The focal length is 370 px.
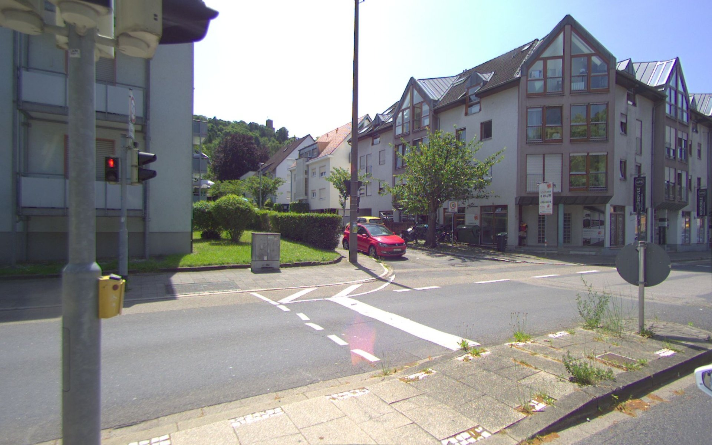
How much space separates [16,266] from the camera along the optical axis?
30.4 feet

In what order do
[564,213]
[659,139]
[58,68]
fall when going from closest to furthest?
[58,68] → [564,213] → [659,139]

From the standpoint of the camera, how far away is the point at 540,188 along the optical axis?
19.5m

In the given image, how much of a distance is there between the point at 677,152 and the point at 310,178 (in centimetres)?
3774

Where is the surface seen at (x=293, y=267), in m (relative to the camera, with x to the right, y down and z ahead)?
(-2.15, 1.33, 12.09)

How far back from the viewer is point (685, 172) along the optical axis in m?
30.1

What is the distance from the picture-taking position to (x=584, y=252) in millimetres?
21382

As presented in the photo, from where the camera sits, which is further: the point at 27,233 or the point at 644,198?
the point at 644,198

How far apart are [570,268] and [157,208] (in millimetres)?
15414

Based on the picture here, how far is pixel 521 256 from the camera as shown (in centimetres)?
1882

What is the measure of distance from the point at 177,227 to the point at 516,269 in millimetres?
12557

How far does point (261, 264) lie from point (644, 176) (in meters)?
27.3

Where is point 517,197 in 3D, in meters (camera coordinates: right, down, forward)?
(9.82, -1.63, 22.60)

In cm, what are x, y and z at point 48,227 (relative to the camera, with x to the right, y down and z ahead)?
(-942, 8, 1106)

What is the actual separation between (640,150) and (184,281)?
1162 inches

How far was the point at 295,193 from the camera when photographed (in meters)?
51.9

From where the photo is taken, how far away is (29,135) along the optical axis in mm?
10818

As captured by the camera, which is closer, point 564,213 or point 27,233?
point 27,233

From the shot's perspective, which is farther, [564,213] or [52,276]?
[564,213]

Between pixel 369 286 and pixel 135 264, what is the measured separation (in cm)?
673

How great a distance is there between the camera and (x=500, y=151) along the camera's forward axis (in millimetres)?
24090

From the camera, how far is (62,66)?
1753 millimetres

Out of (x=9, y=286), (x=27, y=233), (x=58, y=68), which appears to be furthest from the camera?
(x=27, y=233)
